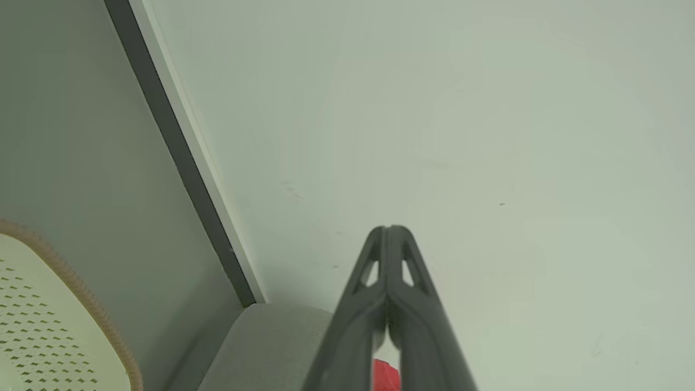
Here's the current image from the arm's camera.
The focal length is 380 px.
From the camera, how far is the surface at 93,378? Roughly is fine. Along the camera's viewing axis, the surface at 93,378 is 42cm out.
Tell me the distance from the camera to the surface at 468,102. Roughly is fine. The z-distance from the camera to the surface at 468,102 is 57cm.
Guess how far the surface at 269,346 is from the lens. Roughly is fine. In camera coordinates, the surface at 269,346 has a depth of 68cm.
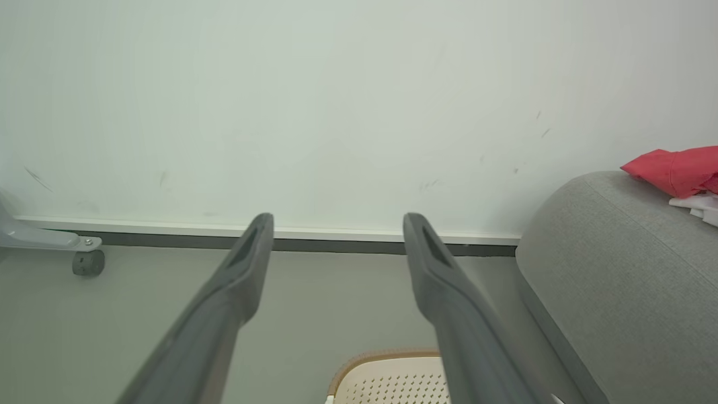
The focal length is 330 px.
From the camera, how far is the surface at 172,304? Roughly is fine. Along the camera's viewing axis, the surface at 172,304 is 61cm out.
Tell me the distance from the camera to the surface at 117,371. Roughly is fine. The z-distance from the camera to the surface at 117,371 is 50cm.
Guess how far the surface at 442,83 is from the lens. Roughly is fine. In camera coordinates, the surface at 442,83 has a depth of 63cm.
